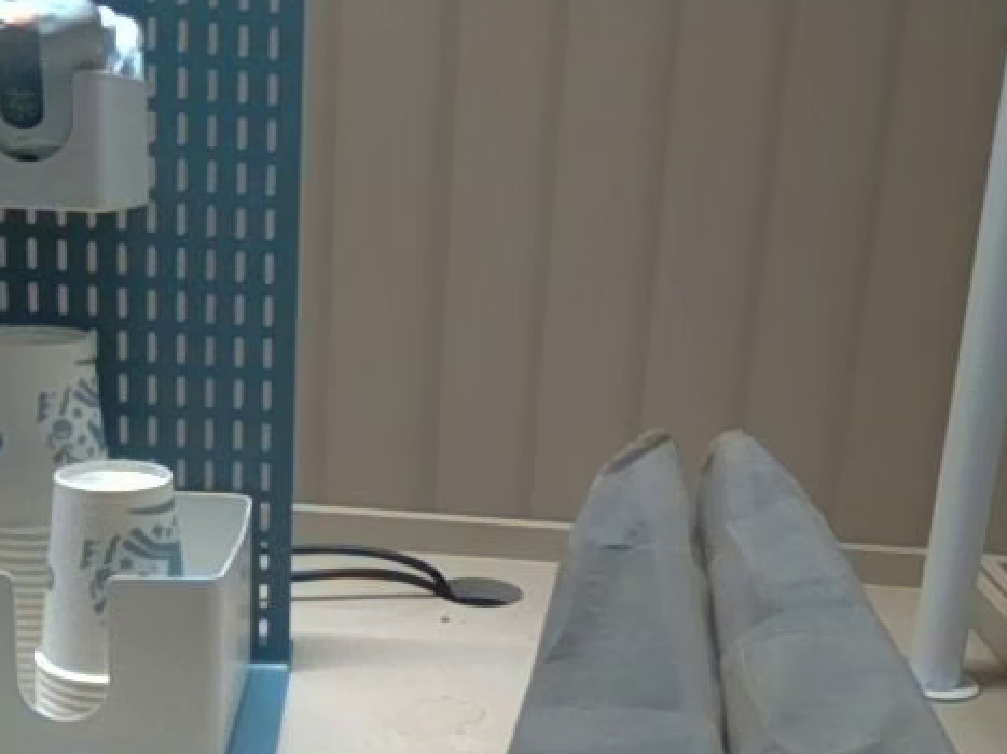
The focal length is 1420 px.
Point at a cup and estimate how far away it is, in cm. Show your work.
Pixel: (113, 496)
Endpoints: (50, 563), (179, 573)
Span in the image = √((179 − 50)² + (573 − 563)²) = 129 px
Physical span ≈ 5.5 cm
Depth = focal length × physical span ÷ span in the image = 1420 × 5.5 ÷ 129 = 60.5 cm
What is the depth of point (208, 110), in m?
0.699
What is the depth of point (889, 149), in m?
0.960
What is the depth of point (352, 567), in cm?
93.5
